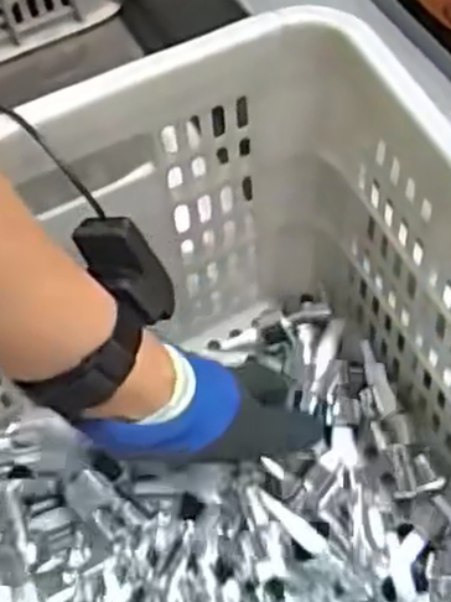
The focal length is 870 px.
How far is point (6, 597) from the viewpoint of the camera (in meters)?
0.575

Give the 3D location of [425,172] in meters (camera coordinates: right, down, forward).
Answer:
(0.107, -0.069, 0.457)

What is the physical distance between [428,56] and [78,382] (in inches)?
13.31

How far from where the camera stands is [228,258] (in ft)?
2.088

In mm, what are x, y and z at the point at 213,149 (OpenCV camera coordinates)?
(-7, -95, 537)

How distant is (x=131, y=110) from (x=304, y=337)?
0.251 m

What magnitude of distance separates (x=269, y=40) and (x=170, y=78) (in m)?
0.062

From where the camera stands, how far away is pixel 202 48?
47.3cm

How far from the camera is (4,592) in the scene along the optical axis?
1.886ft

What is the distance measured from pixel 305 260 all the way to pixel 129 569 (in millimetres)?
268

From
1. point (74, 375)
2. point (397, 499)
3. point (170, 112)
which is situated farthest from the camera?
point (397, 499)

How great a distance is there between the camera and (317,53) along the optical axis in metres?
0.495

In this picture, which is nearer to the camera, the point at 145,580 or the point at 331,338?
the point at 145,580

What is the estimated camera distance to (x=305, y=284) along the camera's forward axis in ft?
2.286

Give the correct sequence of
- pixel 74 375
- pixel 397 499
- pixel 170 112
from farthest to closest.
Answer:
pixel 397 499
pixel 170 112
pixel 74 375

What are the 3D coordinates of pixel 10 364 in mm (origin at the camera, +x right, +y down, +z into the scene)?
(-101, 29, 432)

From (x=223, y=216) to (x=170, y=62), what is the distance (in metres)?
0.154

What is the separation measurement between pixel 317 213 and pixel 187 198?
11.7 cm

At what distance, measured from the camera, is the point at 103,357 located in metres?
0.435

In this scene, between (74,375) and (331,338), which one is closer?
(74,375)

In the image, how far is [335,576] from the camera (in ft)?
1.844

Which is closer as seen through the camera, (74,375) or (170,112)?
(74,375)

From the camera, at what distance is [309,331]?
2.184ft
